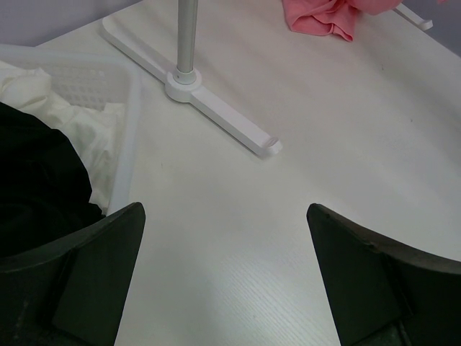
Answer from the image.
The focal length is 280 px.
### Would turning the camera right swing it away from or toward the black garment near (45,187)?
Away from

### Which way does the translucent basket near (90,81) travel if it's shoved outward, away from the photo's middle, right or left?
Left

